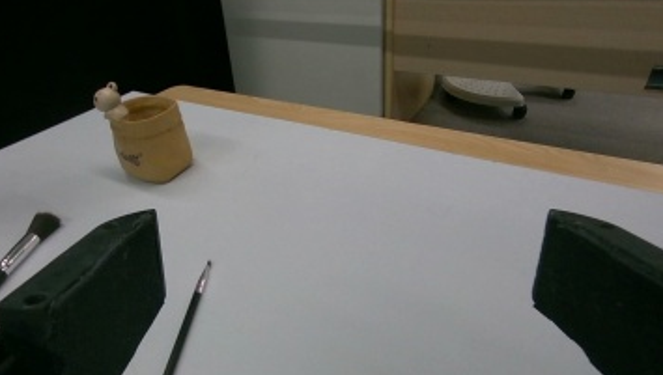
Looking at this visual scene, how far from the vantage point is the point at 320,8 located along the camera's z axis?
1.558m

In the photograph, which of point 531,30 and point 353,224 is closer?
point 353,224

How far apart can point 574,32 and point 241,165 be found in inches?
47.51

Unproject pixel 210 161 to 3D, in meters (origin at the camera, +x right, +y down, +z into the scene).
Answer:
(-0.144, -0.031, 0.476)

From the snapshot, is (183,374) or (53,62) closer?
(183,374)

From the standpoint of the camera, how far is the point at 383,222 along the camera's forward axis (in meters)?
0.364

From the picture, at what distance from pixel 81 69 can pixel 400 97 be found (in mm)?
1179

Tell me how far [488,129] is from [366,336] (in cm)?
171.3

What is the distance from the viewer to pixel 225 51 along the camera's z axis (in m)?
1.708

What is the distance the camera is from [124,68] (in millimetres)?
1301

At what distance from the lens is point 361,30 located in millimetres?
1533

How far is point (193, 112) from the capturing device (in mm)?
603

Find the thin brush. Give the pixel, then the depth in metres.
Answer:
(178, 340), 0.266 metres

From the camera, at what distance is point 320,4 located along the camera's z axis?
154.9 cm

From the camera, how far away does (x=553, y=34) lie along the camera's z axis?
1268 mm

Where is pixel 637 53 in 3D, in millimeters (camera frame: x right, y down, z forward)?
(862, -379, 1194)

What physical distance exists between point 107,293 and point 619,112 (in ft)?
7.356
